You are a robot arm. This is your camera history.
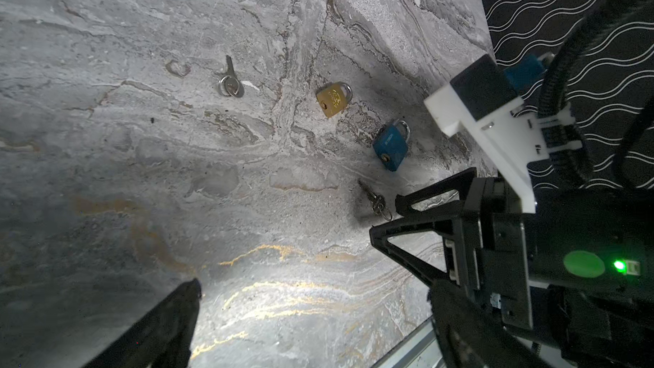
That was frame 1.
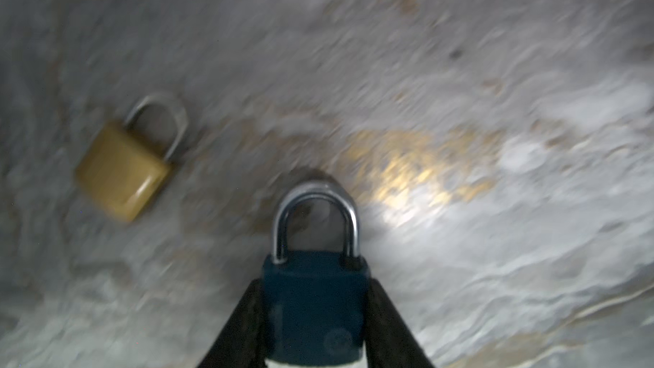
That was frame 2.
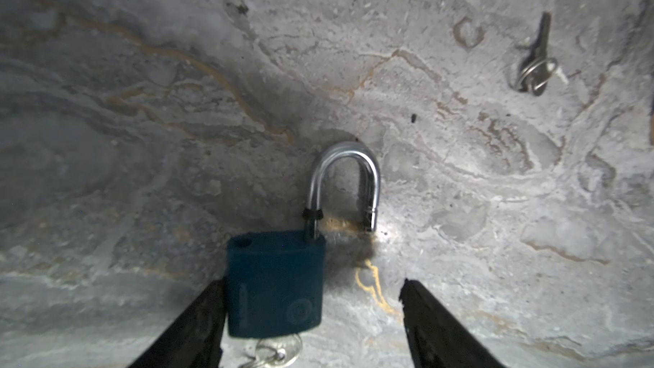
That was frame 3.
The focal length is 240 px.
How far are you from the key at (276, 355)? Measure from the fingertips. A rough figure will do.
roughly 0.04 m

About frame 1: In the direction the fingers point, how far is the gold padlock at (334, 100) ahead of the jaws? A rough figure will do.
Roughly 0.17 m ahead of the tips.

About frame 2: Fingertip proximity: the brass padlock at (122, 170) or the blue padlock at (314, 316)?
Pretty sure it's the blue padlock.

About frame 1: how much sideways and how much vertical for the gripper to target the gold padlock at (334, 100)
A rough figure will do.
Move 0.02 m to the right and 0.03 m up.

